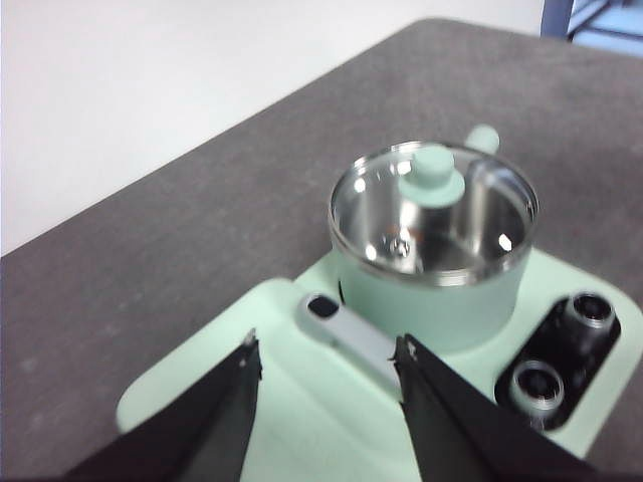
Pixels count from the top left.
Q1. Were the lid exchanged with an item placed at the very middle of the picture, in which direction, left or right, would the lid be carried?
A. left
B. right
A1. A

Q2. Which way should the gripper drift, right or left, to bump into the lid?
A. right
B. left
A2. A

